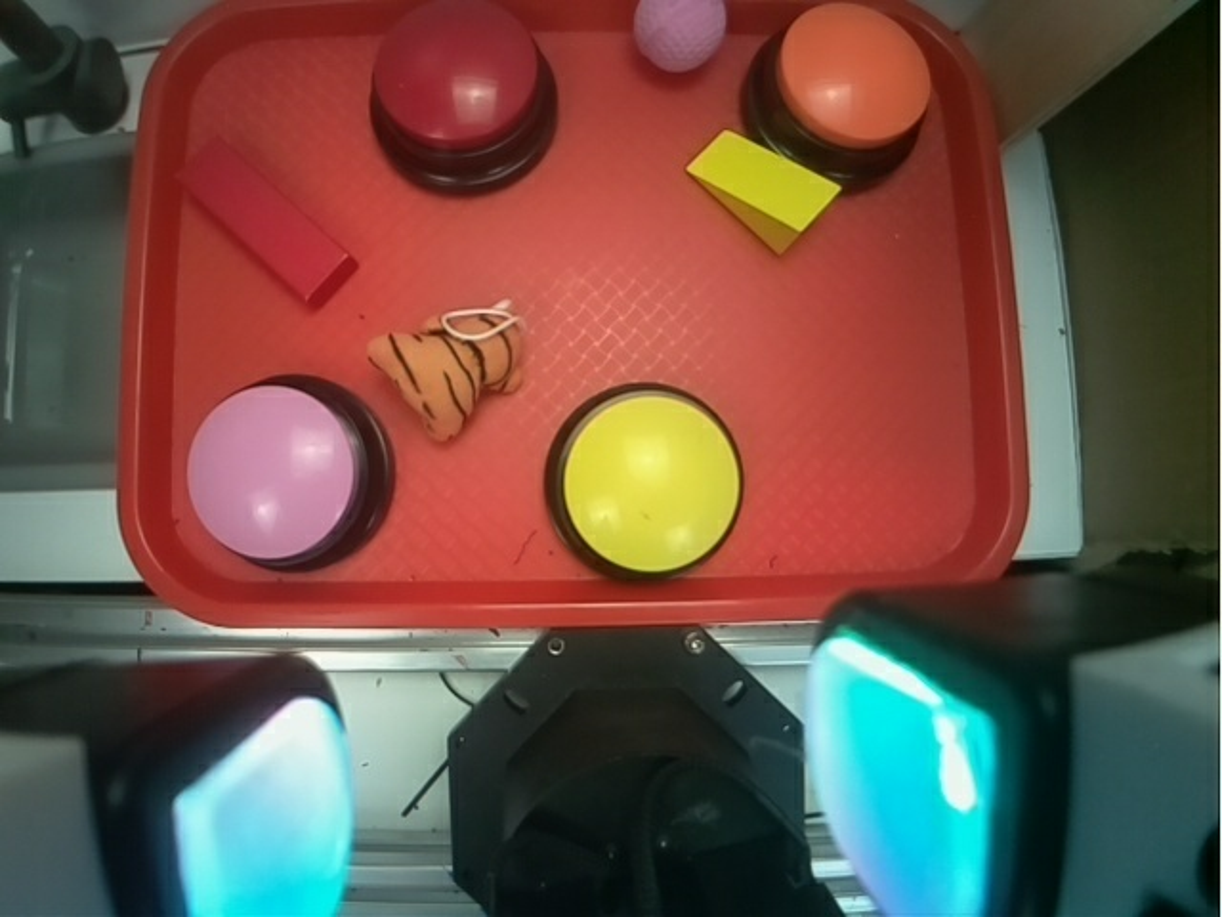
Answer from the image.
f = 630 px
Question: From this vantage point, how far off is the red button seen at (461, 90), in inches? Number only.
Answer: 10.1

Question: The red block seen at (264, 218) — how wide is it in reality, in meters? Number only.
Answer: 0.028

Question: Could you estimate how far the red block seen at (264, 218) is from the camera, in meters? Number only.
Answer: 0.272

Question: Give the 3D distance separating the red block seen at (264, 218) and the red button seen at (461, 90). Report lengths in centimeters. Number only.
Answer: 10.3

